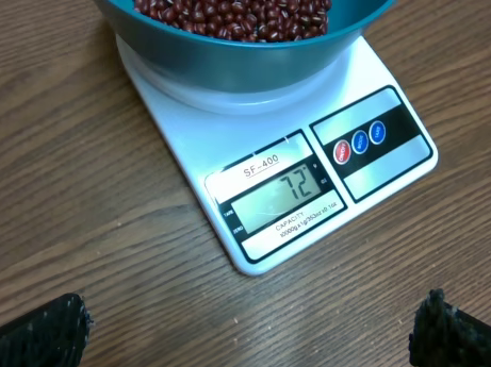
- L/R offset from the fingertips to the white scale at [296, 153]: 24 mm to the right
- Cam view up-or-down from the gripper axis for the blue bowl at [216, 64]: up
- the blue bowl forward offset from the gripper tips along the tool axis: 81 mm
- measured depth of the white scale: 206 mm
